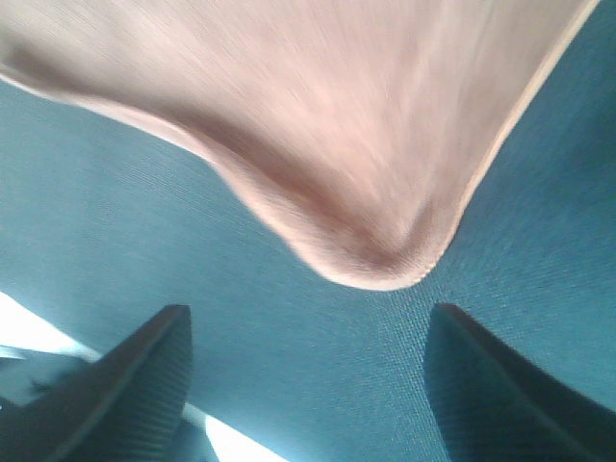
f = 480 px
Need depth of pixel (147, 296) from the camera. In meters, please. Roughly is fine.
Pixel (147, 296) sits about 0.30 m away.
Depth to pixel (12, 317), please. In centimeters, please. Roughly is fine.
I'd estimate 34 cm.
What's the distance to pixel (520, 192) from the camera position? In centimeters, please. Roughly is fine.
21 cm from the camera.
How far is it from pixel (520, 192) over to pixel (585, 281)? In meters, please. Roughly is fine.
Estimated: 0.05 m.
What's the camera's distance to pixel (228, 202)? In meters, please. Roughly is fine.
It's about 0.26 m away.
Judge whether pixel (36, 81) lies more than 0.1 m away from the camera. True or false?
True.
